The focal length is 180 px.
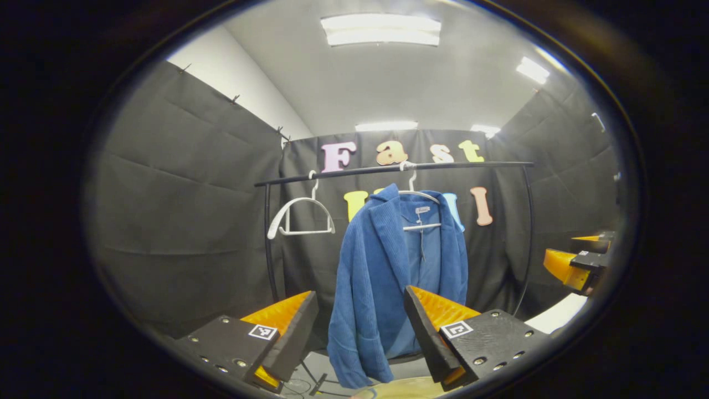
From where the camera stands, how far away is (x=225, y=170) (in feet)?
2.786

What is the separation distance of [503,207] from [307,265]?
1.365 meters

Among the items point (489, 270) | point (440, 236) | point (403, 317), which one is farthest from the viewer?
point (489, 270)

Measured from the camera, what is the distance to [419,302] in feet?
0.363

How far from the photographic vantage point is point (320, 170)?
1.367 meters

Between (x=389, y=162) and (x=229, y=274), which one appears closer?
(x=229, y=274)

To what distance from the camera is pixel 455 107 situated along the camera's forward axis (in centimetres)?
222.4

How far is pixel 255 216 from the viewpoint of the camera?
104.7cm

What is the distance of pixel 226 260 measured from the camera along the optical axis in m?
0.738

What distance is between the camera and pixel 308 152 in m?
1.446

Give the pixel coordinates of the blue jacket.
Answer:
[388,277]

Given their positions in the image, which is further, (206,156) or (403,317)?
(206,156)

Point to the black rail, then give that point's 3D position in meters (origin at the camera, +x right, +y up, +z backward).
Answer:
[388, 167], at (0.096, 0.107, -0.486)

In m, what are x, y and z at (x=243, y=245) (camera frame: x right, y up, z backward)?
(-0.674, -0.309, -0.896)

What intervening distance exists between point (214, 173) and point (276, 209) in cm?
53.9

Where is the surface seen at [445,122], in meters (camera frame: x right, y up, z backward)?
(1.716, 1.689, -2.748)

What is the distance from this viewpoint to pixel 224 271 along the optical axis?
0.700 meters

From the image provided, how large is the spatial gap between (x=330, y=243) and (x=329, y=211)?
26.0 centimetres

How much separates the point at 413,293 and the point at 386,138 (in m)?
1.460
